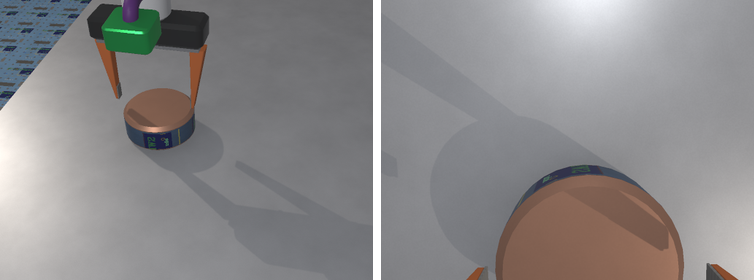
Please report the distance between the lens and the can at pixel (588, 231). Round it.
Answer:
~5 inches
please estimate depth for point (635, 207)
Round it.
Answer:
~5 inches
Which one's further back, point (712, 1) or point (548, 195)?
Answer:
Point (712, 1)
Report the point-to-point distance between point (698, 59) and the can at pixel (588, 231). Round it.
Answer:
~4 inches
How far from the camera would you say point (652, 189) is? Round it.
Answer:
~6 inches
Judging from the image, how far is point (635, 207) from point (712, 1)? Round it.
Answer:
~5 inches
